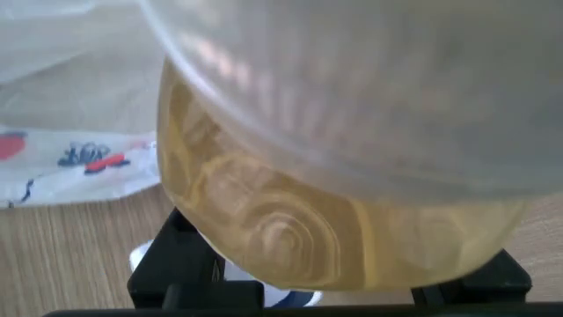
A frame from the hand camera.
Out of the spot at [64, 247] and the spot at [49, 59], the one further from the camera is the spot at [49, 59].
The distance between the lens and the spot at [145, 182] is 23.8cm.
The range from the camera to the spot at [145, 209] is 25.1cm.
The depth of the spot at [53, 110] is 25.6cm.
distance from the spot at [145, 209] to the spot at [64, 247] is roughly 6.2cm
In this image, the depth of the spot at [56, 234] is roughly 22.1cm.
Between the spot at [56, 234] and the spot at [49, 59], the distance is 17.5cm.
